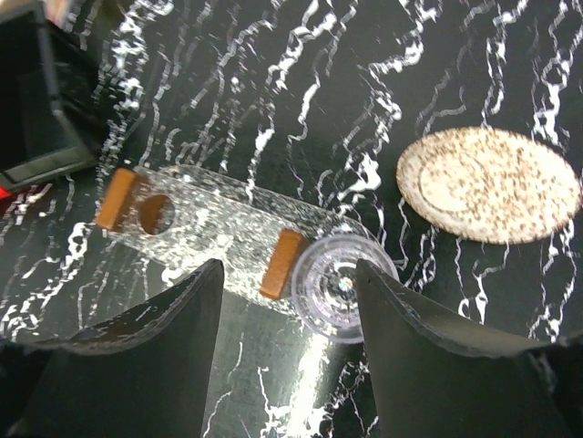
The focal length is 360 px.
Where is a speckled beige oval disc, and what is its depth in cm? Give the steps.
Position in the image: (489, 185)
Endpoints: (476, 241), (501, 129)
Apparent size = √((501 − 476)² + (241 − 129)²) = 115 px
Physical size ≈ 12.0 cm
Depth = focal length × physical size / apparent size = 360 × 12.0 / 115 = 37.6 cm
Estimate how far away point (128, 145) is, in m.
0.43
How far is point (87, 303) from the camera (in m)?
0.41
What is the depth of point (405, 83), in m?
0.39
